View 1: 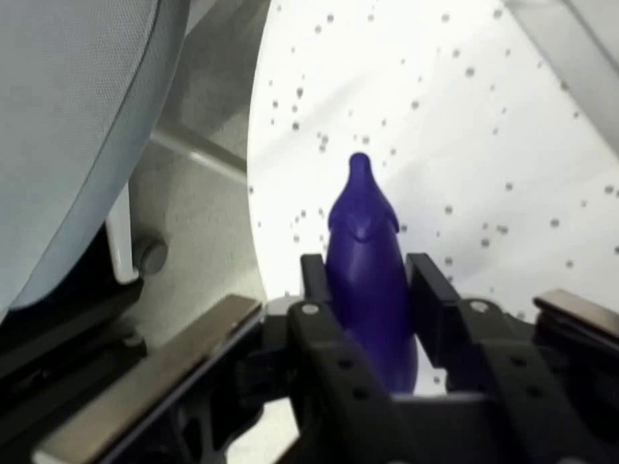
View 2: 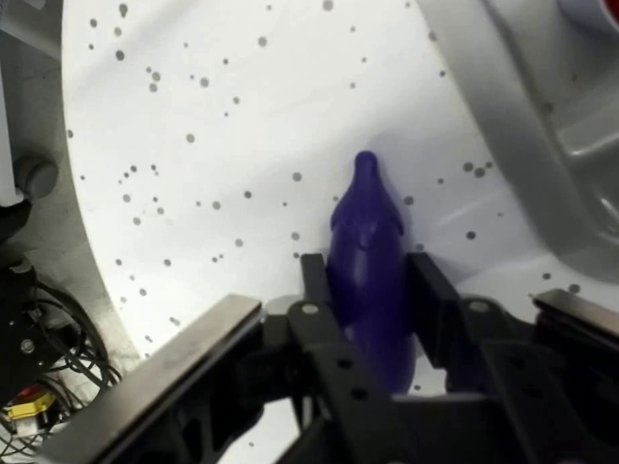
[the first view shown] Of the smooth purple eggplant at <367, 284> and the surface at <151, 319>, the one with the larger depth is the surface at <151, 319>.
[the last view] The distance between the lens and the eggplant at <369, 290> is 15 centimetres.
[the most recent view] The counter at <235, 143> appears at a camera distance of 17 centimetres.
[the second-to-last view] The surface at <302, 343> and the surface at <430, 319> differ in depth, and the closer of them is the surface at <302, 343>.
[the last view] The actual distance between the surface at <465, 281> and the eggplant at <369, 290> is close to 4 centimetres.
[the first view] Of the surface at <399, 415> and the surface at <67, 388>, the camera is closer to the surface at <399, 415>.
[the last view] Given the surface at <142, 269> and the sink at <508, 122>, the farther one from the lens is the surface at <142, 269>.
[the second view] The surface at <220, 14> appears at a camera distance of 16 centimetres.
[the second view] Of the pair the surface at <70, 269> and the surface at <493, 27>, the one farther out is the surface at <70, 269>.
